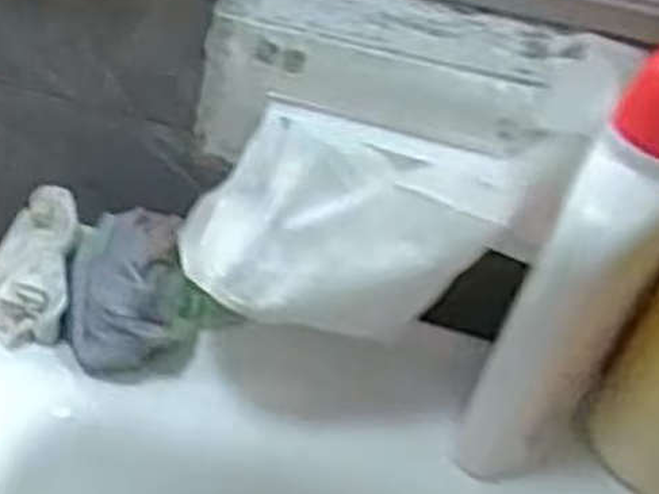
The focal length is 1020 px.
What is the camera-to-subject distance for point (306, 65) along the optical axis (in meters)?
0.563

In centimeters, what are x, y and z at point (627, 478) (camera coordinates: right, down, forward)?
(15.1, 12.3, 63.0)

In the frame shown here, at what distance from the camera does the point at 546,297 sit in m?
0.572

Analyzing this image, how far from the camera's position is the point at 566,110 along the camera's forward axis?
1.836ft

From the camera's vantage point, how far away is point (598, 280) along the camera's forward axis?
1.852ft

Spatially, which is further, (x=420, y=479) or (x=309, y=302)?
(x=420, y=479)

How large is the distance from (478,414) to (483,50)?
205mm

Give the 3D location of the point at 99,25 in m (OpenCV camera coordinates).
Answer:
(-0.154, -0.151, 0.677)

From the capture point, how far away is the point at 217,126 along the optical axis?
1.956 ft

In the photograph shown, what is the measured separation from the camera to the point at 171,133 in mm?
724

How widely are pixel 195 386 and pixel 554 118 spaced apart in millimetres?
250

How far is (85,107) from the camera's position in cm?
72.2

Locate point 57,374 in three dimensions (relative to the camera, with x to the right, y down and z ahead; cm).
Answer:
(-16.6, 8.0, 61.9)

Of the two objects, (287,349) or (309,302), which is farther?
(287,349)

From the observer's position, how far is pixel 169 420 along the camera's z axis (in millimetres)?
629

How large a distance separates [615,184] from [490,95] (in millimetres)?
75

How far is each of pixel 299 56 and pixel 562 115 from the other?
0.131 metres

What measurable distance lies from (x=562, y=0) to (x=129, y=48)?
274mm

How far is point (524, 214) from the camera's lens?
0.569 m

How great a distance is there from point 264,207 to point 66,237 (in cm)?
16.1

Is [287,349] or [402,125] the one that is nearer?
[402,125]
